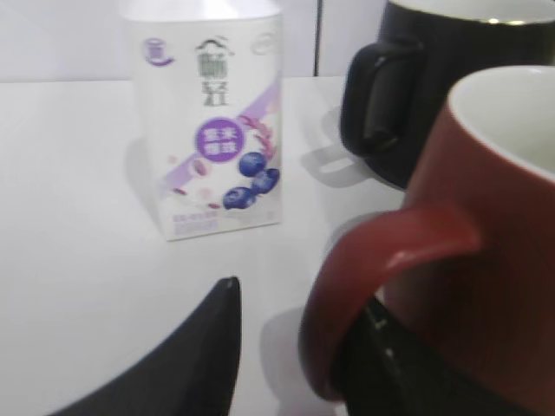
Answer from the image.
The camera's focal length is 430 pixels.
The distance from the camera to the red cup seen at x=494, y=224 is 9.6 cm.
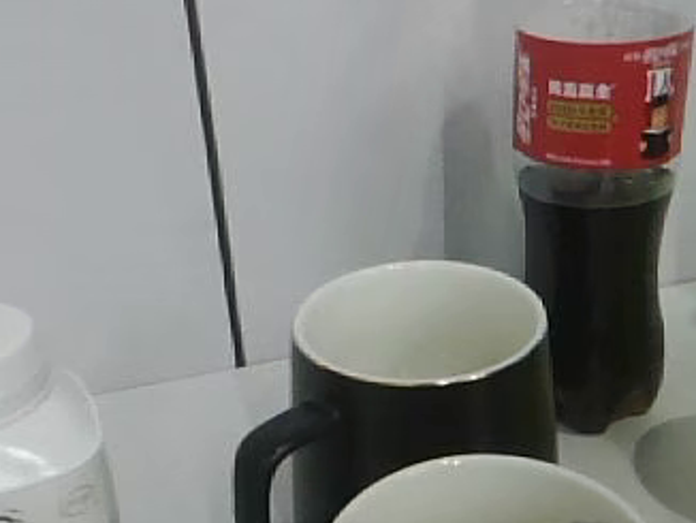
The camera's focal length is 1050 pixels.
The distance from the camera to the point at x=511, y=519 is 25.3 cm.
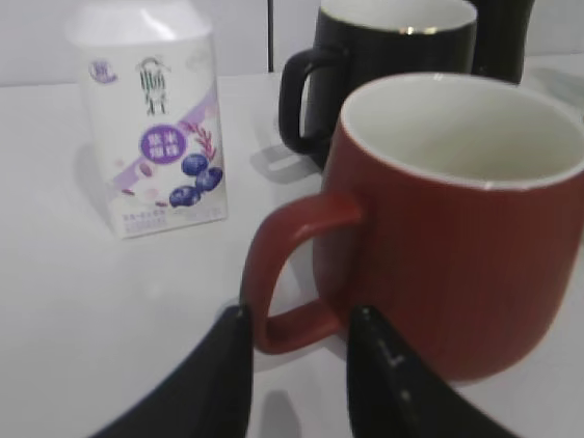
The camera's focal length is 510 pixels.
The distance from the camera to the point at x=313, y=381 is 18.0 cm.
